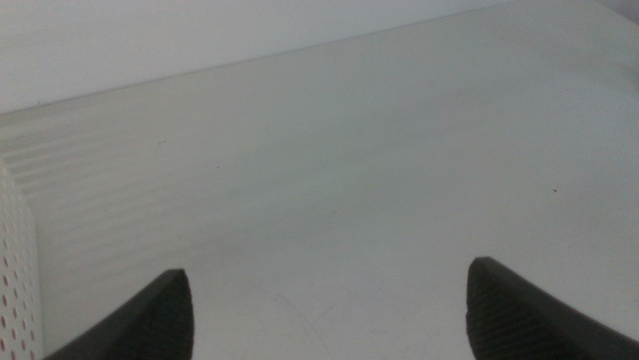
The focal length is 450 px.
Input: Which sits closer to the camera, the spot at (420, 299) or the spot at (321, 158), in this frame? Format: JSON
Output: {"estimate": "spot at (420, 299)"}
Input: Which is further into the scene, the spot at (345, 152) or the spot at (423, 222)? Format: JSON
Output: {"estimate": "spot at (345, 152)"}
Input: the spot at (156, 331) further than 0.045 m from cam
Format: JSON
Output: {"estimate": true}
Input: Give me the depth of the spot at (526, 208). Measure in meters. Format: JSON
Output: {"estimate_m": 0.440}
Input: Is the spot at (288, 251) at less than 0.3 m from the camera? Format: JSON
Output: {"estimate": false}
